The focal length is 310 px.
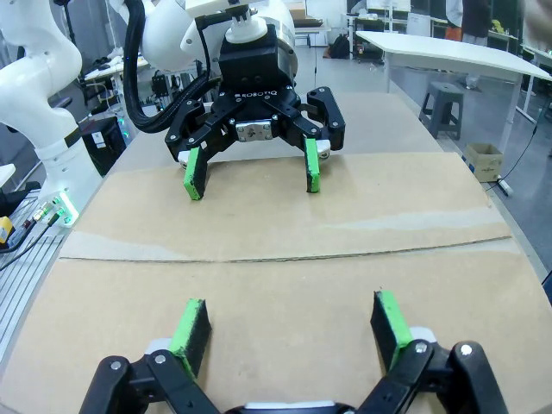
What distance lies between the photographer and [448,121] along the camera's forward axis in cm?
227.0

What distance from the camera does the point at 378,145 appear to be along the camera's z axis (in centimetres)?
48.8

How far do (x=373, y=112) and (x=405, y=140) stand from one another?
13.0 centimetres

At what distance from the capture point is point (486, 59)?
1.15m

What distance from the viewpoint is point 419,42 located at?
1361 mm

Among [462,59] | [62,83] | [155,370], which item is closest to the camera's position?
[155,370]

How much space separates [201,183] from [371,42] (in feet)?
4.76

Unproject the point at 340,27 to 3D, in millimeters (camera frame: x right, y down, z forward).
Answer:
(965, -2842, 4042)

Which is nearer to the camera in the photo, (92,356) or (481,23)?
(92,356)

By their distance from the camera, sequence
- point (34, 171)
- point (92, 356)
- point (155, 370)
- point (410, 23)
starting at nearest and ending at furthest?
point (155, 370) < point (92, 356) < point (34, 171) < point (410, 23)

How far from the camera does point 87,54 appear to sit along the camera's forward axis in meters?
3.42

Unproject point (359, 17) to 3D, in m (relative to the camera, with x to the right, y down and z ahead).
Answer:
(1.172, -2.797, 3.681)

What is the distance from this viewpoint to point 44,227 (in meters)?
0.59

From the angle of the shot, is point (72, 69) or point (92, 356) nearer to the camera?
point (92, 356)

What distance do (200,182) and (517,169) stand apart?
2684mm

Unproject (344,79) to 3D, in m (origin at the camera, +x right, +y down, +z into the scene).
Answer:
(0.773, -1.538, 3.248)

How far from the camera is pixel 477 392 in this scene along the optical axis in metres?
0.07

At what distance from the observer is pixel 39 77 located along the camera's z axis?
411 millimetres

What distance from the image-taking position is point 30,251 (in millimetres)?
558

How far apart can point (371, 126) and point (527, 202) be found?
1.95 metres

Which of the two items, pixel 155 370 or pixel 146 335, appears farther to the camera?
pixel 146 335

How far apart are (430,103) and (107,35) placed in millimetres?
4621

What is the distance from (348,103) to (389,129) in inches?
6.04
